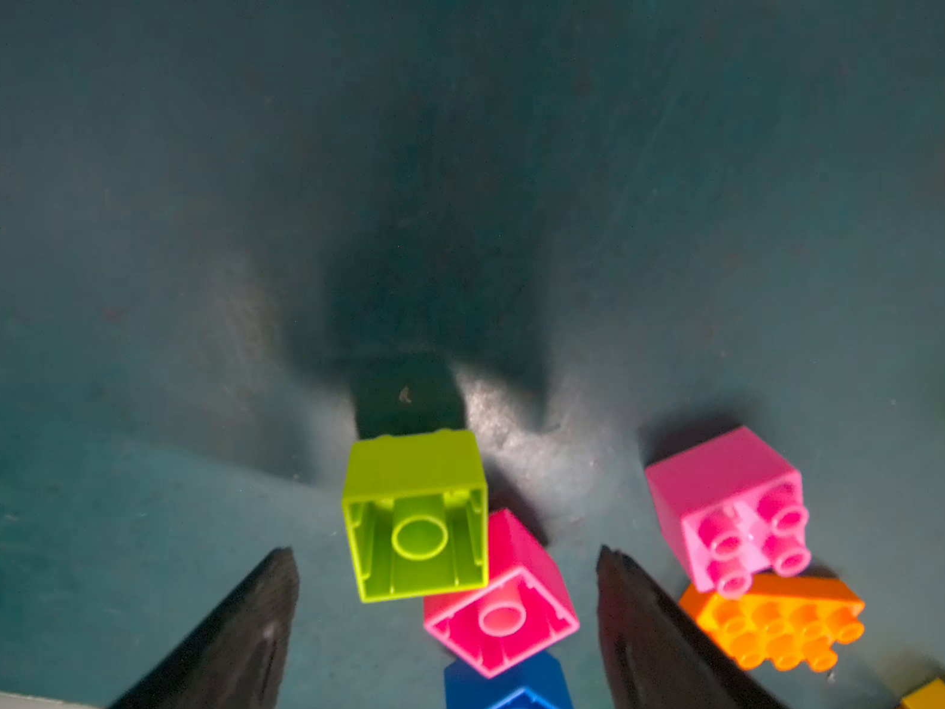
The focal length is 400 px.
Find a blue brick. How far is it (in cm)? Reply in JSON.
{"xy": [509, 689], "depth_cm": 12.0}
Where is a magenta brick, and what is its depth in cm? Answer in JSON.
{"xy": [503, 608], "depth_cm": 11.2}
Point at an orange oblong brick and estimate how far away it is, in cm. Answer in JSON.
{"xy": [777, 622], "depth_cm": 13.6}
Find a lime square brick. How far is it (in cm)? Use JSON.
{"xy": [416, 515], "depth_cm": 8.9}
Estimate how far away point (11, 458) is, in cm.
9.8
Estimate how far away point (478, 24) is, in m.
0.07
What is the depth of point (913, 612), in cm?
16.0
